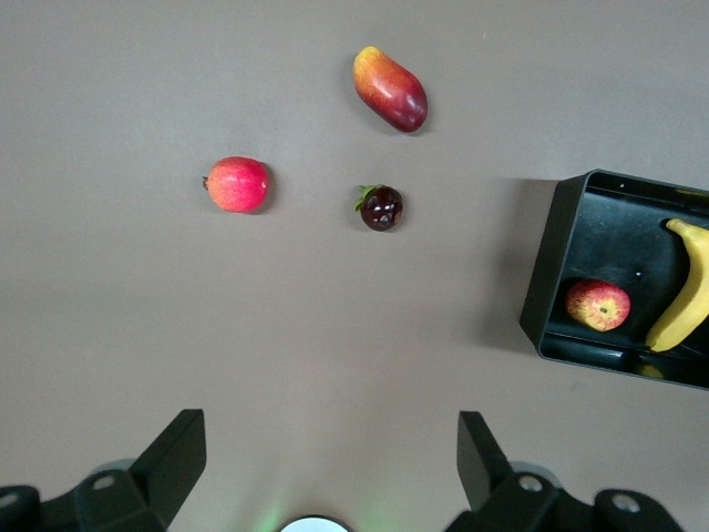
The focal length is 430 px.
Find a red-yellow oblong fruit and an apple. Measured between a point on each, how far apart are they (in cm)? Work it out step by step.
Red-yellow oblong fruit: at (388, 88), depth ≈ 53.6 cm
Apple: at (596, 304), depth ≈ 56.7 cm
Offset in the image plane ≈ 39.0 cm
Depth offset = 56.7 - 53.6 = 3.1 cm
Distance = √(offset in the image plane² + depth offset²) = √(39.0² + 3.1²) = 39.1 cm
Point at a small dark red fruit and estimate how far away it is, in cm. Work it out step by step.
Pixel: (380, 205)
Edges: (356, 208), (402, 208)
Span in the image = 402 - 356 = 46 px
Physical span ≈ 6.3 cm
Depth = focal length · physical span / span in the image = 430 · 6.3 / 46 = 58.9 cm
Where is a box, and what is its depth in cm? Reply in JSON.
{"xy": [606, 233], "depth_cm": 61.5}
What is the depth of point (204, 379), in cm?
68.0
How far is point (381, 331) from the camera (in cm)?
65.4
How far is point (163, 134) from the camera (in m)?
0.611
